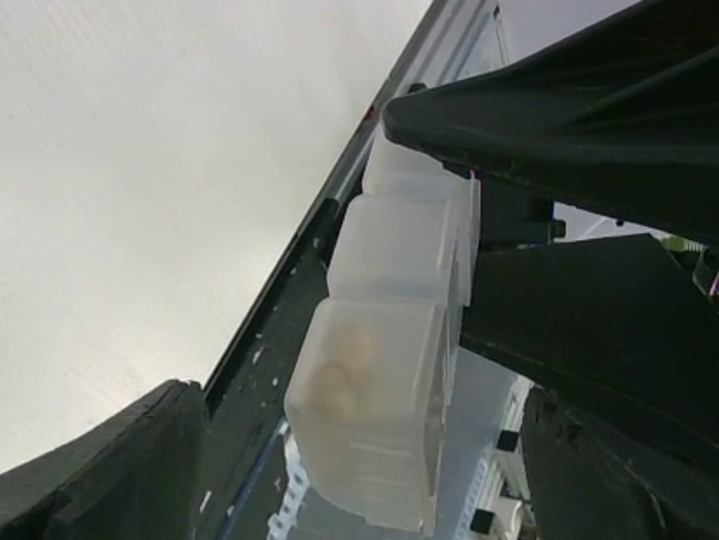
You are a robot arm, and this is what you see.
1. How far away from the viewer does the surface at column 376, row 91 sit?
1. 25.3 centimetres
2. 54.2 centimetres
2
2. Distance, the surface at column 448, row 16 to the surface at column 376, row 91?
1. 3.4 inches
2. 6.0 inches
2
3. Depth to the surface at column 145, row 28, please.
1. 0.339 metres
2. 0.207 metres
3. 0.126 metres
1
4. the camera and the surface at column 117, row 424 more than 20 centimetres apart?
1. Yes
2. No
2
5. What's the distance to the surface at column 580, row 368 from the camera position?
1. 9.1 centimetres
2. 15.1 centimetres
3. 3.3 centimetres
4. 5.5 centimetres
2
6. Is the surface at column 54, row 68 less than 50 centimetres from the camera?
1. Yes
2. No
1
